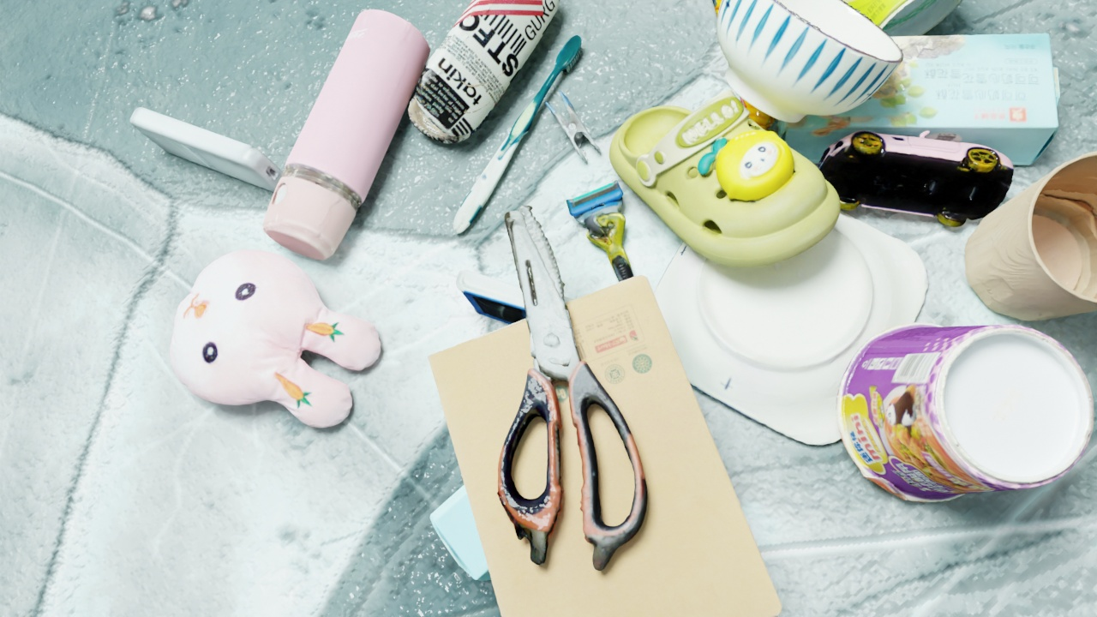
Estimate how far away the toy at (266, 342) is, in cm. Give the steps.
Opposite edges: (176, 312), (353, 404)
Actual size ≈ 15.0 cm
Size in the image = √((353 − 176)² + (404 − 312)²) = 199 px
Focal length ≈ 790 px
Depth = focal length × actual size ÷ size in the image = 790 × 15.0 ÷ 199 = 59.5 cm
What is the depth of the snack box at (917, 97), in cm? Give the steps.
Opposite edges: (786, 125), (1058, 123)
Actual size ≈ 19.0 cm
Size in the image = √((1058 − 786)² + (125 − 123)²) = 272 px
Depth = focal length × actual size ÷ size in the image = 790 × 19.0 ÷ 272 = 55.2 cm
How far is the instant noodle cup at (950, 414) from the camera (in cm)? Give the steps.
Opposite edges: (838, 412), (1093, 412)
Actual size ≈ 14.4 cm
Size in the image = 1093 − 838 = 255 px
Depth = focal length × actual size ÷ size in the image = 790 × 14.4 ÷ 255 = 44.6 cm
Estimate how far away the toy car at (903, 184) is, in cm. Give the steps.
Opposite edges: (818, 162), (1007, 193)
Actual size ≈ 12.8 cm
Size in the image = √((1007 − 818)² + (193 − 162)²) = 192 px
Depth = focal length × actual size ÷ size in the image = 790 × 12.8 ÷ 192 = 52.7 cm
